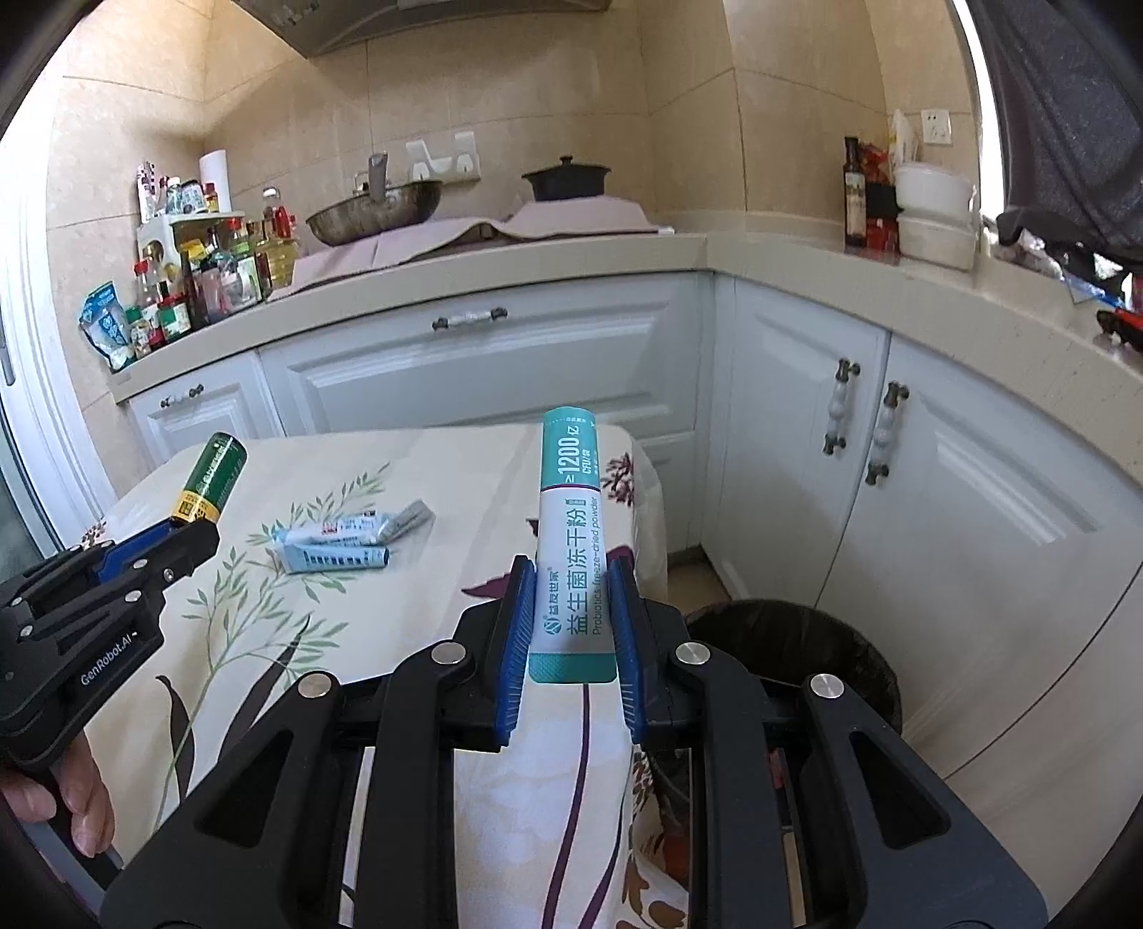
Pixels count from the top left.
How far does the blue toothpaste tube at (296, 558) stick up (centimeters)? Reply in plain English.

The blue toothpaste tube at (296, 558) rises 2.4 cm from the table.

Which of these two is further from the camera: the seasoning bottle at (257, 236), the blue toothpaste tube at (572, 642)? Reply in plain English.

Between the seasoning bottle at (257, 236) and the blue toothpaste tube at (572, 642), the more distant from the lens is the seasoning bottle.

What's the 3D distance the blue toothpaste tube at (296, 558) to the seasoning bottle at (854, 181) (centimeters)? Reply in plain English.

The direct distance between the blue toothpaste tube at (296, 558) and the seasoning bottle at (854, 181) works out to 101.2 cm.

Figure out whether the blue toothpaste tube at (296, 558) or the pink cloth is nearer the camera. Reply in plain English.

Of the pink cloth and the blue toothpaste tube at (296, 558), the camera is closer to the blue toothpaste tube.

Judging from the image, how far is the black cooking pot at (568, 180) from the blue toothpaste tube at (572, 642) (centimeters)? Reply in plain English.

A straight line from the black cooking pot at (568, 180) to the blue toothpaste tube at (572, 642) would be 93.1 cm long.

